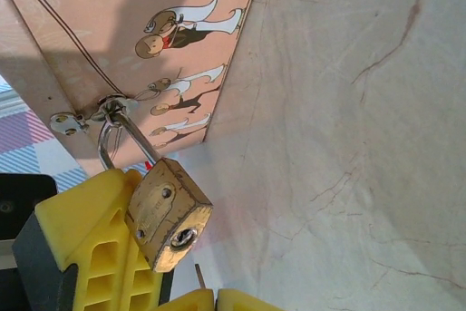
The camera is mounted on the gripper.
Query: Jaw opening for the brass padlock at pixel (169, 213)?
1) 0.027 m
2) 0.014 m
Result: 1
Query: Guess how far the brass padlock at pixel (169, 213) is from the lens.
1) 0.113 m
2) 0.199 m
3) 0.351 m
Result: 1
